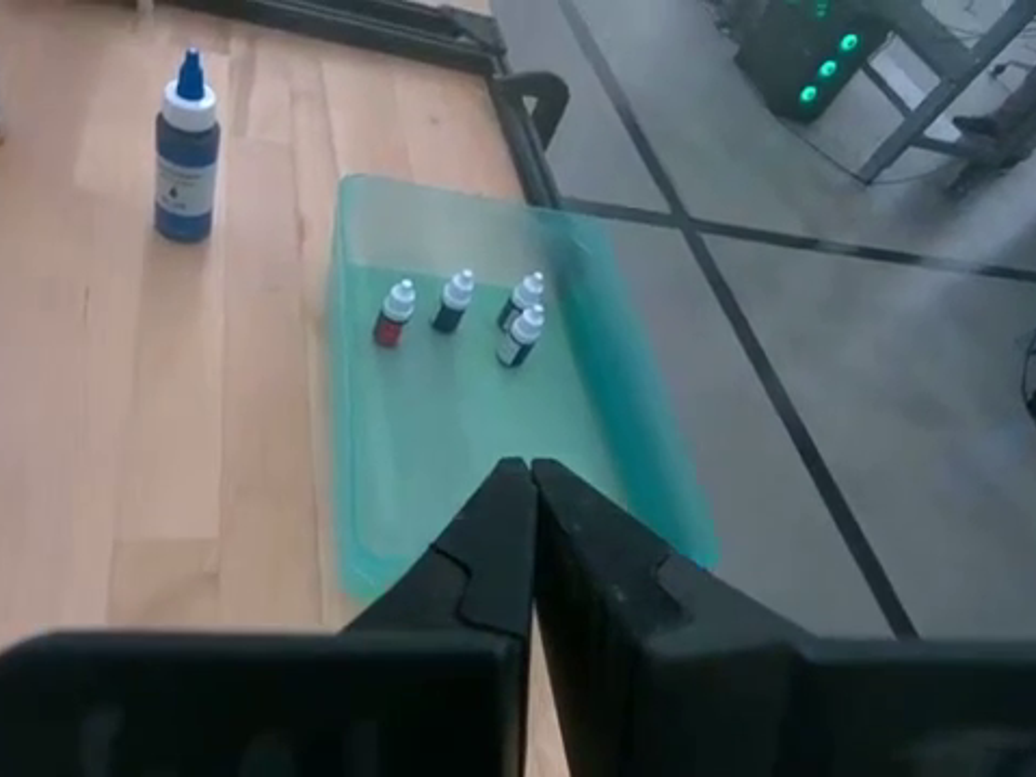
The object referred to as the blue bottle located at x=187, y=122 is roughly 0.11 m long.
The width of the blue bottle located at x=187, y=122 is 0.03 m.
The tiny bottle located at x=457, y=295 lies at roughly 0.45 m from the camera.
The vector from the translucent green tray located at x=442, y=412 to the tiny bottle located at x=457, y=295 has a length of 0.08 m.
